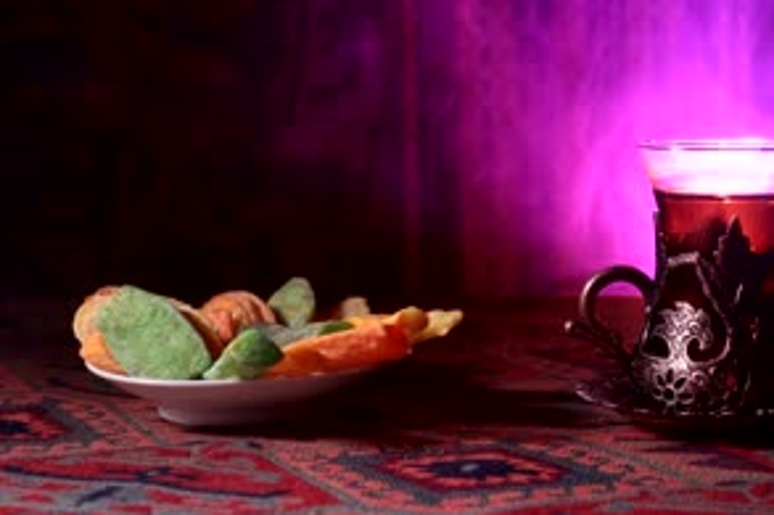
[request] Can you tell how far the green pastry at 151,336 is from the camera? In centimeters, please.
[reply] It's 84.7 centimeters away.
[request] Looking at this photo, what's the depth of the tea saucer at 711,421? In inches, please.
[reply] Approximately 32.4 inches.
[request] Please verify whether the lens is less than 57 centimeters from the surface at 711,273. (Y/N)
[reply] N
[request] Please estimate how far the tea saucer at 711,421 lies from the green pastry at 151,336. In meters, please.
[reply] It's about 0.218 meters.
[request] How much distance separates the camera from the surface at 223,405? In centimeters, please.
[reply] The camera is 85.3 centimeters from the surface at 223,405.
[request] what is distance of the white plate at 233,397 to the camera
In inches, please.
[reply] 33.3 inches or so.
